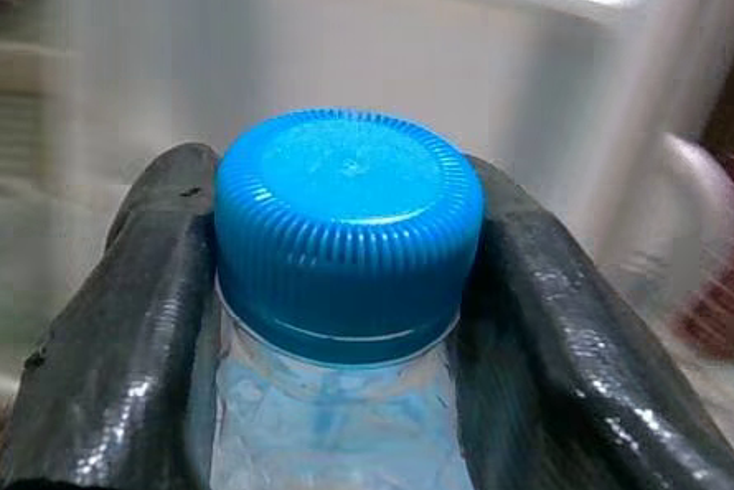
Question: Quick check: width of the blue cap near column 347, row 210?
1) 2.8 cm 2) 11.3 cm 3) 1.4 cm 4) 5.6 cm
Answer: 1) 2.8 cm

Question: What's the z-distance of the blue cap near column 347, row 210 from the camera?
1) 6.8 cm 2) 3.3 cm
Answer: 1) 6.8 cm

